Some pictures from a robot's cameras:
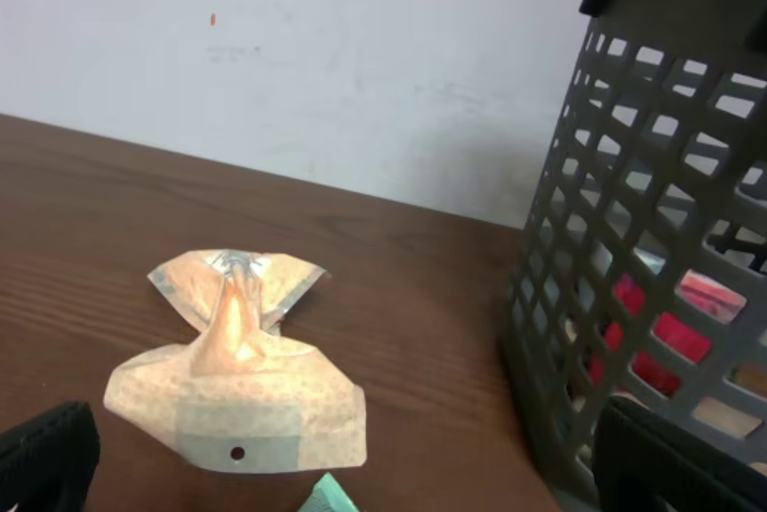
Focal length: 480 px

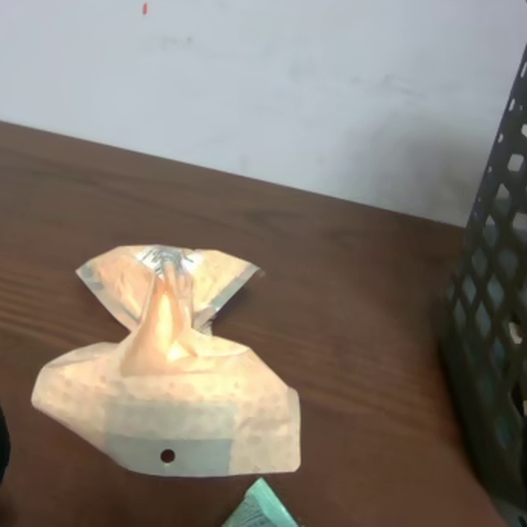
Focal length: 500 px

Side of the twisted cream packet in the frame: left.
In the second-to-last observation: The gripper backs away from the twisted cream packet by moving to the right.
